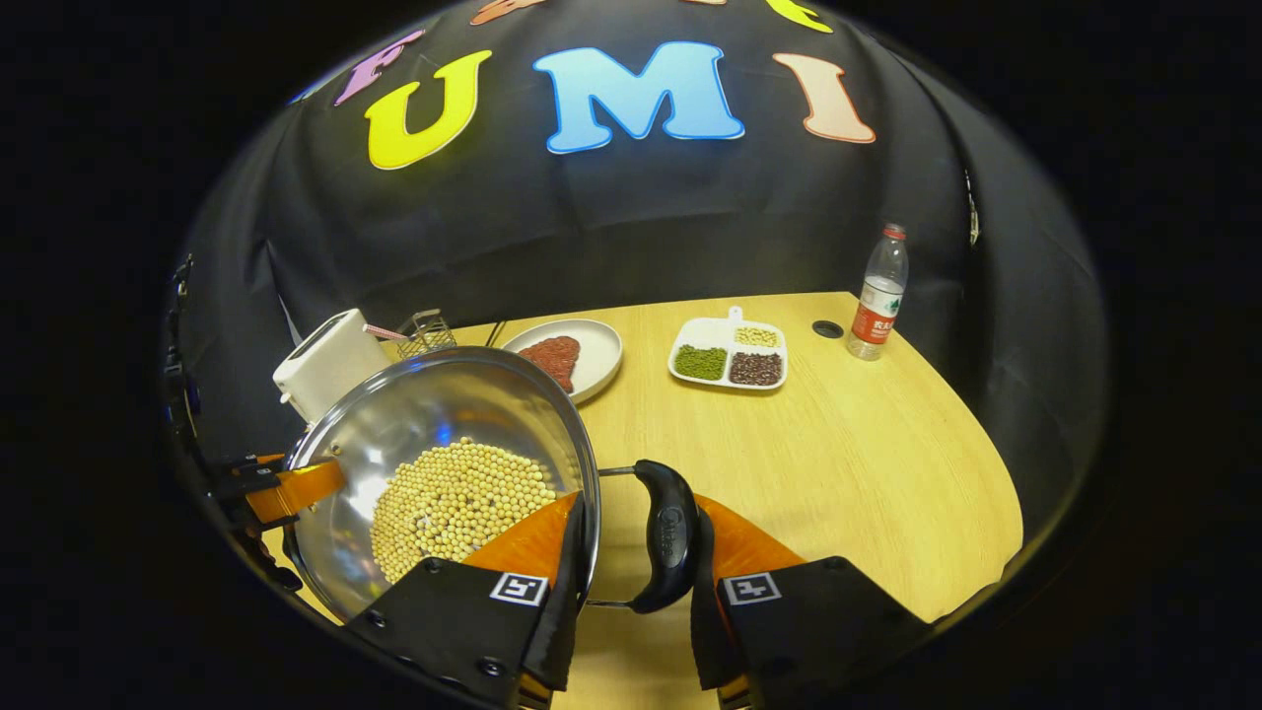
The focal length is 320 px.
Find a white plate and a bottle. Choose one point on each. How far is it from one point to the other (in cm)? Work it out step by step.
White plate: pixel (707, 333), depth ≈ 48.3 cm
Bottle: pixel (887, 262), depth ≈ 30.4 cm
Gap across the image ≈ 24.8 cm
Depth gap = 48.3 − 30.4 = 17.9 cm
Total distance = √(gap across the image² + depth gap²) = √(24.8² + 17.9²) = 30.6 cm
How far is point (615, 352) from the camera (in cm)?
47.4
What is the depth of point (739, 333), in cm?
47.5
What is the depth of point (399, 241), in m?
0.53
